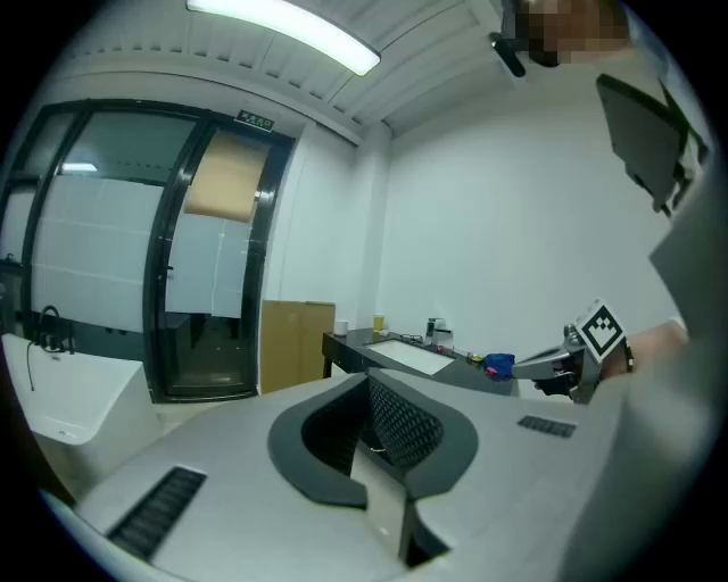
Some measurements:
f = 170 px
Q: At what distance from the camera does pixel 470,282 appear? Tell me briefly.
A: Along the camera's viewing axis, pixel 470,282 is 0.921 m out.
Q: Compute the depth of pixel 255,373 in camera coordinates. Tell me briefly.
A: From where the picture was taken, pixel 255,373 is about 1.386 m away.
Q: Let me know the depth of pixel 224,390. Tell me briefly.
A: Pixel 224,390 sits 1.188 m from the camera.
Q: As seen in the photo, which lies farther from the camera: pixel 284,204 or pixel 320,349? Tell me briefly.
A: Comparing how far pixel 284,204 and pixel 320,349 are from the camera, the farther is pixel 320,349.
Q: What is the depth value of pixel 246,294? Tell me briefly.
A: In camera coordinates, pixel 246,294 has a depth of 1.324 m.
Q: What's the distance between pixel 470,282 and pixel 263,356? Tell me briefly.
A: As the crow flies, pixel 470,282 to pixel 263,356 is 1.495 m.
